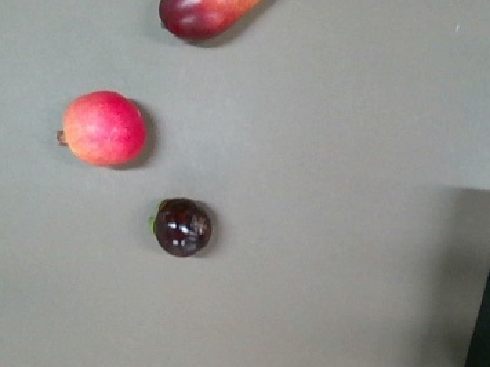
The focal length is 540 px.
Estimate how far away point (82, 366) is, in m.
0.617
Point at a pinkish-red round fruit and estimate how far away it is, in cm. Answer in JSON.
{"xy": [104, 126], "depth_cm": 51.5}
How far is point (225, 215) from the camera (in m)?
0.587
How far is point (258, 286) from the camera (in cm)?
59.6
